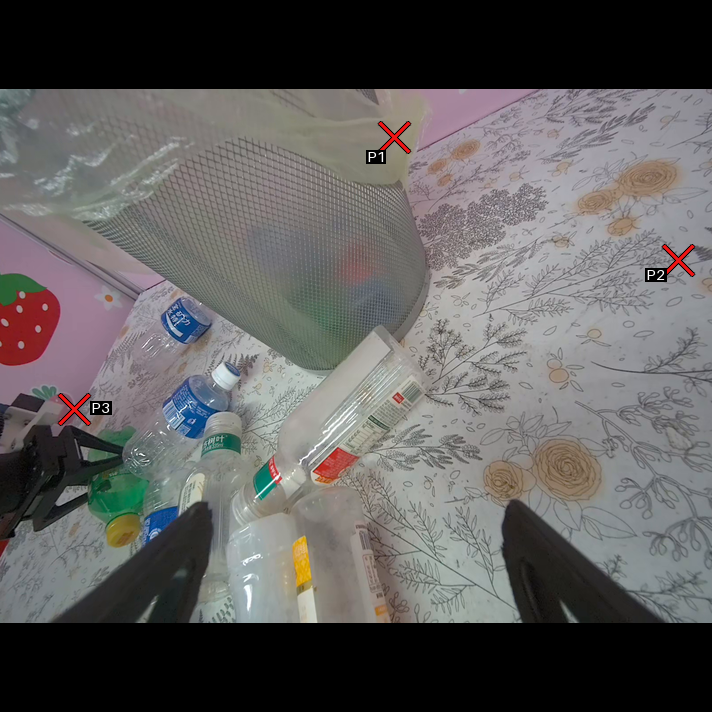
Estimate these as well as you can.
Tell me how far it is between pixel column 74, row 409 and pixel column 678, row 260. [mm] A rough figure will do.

1038 mm.

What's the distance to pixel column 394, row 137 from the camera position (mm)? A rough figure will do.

195 mm.

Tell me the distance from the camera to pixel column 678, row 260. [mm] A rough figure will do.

231 mm.

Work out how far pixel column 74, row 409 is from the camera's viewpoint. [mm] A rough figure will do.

700 mm.

